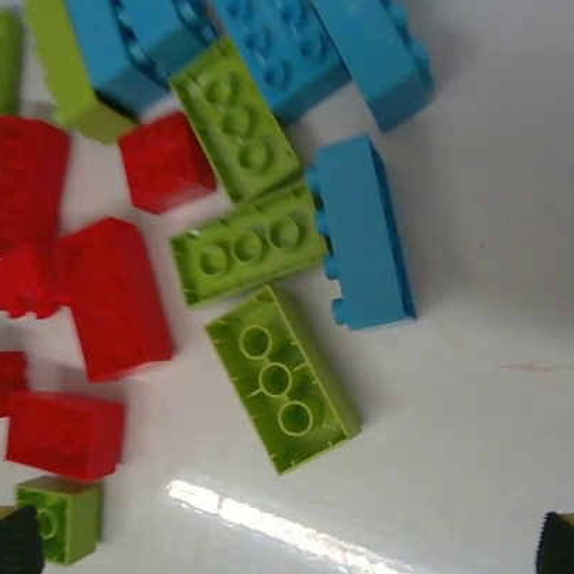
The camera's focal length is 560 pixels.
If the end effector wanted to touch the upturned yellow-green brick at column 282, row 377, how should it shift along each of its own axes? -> left by 0.2cm; down by 3.6cm; forward by 11.4cm
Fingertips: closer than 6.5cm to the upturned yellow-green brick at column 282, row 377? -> no
